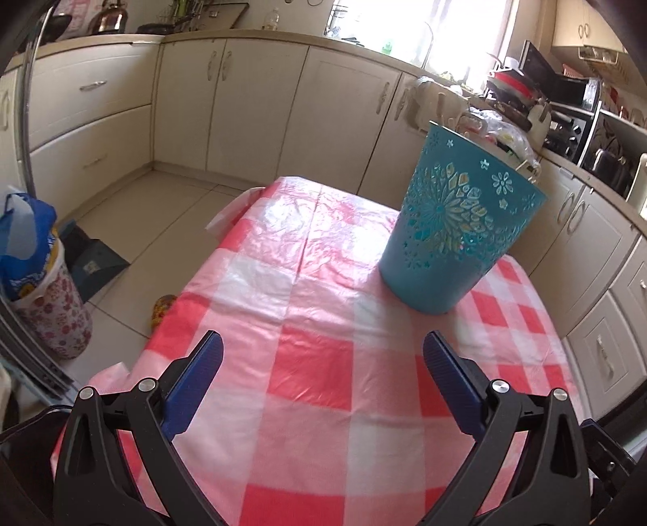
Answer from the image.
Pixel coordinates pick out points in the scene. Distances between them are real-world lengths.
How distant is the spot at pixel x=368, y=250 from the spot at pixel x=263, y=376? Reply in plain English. Estimated: 18.9 centimetres.
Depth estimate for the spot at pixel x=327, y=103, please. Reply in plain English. It's roughly 84.1 centimetres from the lens.
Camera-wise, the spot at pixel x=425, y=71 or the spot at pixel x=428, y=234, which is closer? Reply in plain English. Closer: the spot at pixel x=428, y=234
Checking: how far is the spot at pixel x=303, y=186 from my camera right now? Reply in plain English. Somewhere near 35.6 centimetres.
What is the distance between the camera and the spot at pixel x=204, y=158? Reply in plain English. The depth is 104.8 centimetres.
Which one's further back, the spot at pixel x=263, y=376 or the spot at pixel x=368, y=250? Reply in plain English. Probably the spot at pixel x=368, y=250.
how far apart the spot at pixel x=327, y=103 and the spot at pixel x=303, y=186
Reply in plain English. 71.0 centimetres or so.
